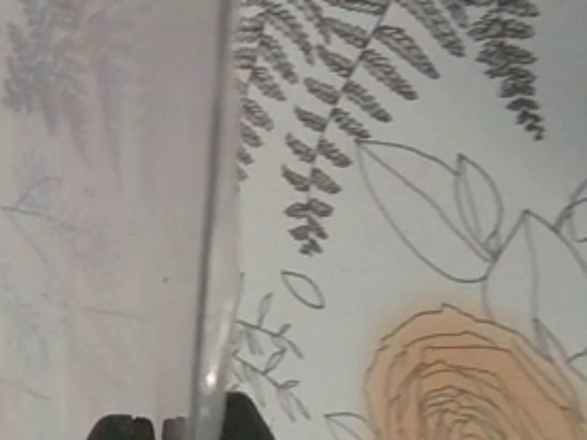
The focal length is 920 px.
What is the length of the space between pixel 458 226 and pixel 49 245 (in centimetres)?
11.7

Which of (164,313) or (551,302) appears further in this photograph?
(164,313)

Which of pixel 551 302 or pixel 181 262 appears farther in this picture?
pixel 181 262

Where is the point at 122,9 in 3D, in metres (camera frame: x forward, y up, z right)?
(0.172, 0.041, -0.033)

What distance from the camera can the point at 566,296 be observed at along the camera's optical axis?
0.116m

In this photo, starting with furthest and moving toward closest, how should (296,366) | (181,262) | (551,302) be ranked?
(181,262), (296,366), (551,302)

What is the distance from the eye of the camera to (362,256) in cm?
13.8

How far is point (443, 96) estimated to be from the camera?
0.121m

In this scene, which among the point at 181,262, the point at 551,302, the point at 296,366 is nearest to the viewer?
the point at 551,302

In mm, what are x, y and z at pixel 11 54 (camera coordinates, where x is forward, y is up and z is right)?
(205, 39, -66)

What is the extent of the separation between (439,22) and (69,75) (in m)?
0.097

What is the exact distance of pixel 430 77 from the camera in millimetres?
122

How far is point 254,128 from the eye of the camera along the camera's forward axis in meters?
0.149

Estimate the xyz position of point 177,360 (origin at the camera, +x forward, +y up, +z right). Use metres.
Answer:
(0.185, -0.028, -0.024)

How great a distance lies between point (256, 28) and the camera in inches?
5.65

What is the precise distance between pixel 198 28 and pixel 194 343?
2.44 inches

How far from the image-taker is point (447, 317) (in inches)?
5.11

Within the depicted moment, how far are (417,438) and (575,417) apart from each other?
2.7 cm

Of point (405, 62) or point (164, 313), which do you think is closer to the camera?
point (405, 62)

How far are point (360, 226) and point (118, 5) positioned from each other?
0.228 feet

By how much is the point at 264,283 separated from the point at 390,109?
0.137 feet

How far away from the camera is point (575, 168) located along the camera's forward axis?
111 millimetres

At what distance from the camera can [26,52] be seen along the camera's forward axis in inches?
7.87
